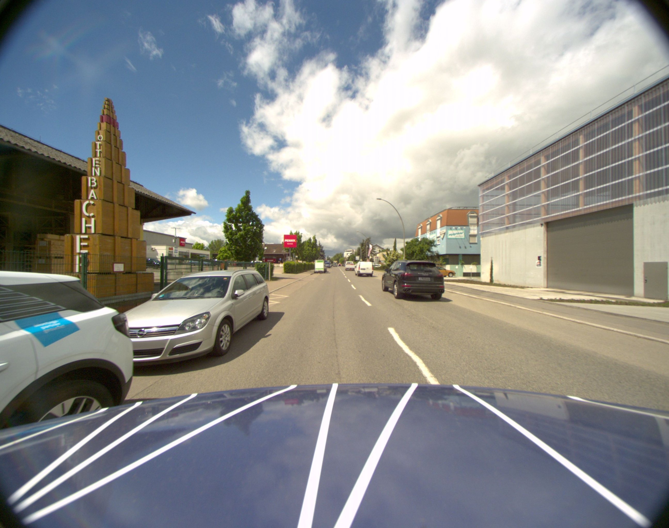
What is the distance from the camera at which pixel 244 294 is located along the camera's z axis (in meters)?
5.47

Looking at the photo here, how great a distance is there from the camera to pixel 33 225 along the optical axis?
1691 centimetres

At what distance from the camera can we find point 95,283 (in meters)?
6.21

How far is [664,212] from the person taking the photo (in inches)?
531

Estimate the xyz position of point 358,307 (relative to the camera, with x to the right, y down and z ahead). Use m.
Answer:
(0.86, 1.51, 8.77)

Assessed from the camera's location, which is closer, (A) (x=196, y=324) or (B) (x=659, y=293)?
(A) (x=196, y=324)

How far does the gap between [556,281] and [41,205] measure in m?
34.8

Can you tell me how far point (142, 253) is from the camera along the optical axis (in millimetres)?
7920

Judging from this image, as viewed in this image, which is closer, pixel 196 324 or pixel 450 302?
pixel 196 324

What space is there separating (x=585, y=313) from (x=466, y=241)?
35.5 meters

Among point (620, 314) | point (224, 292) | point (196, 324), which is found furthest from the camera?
point (620, 314)

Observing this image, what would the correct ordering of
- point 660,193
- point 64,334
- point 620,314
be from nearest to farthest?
1. point 64,334
2. point 620,314
3. point 660,193

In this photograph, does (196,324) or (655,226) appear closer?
(196,324)

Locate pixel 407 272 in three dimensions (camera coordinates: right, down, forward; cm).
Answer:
(282, 24, 918)

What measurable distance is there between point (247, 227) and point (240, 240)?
1439 millimetres

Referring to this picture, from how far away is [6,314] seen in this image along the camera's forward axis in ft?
5.31

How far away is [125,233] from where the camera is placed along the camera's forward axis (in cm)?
736

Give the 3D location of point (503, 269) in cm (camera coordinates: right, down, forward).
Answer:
(1885, 35, 2643)

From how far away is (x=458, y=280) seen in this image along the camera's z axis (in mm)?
23797

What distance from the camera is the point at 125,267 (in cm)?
726

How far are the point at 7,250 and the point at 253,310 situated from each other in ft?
65.1

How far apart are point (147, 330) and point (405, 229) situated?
29.2m

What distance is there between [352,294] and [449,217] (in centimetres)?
3476
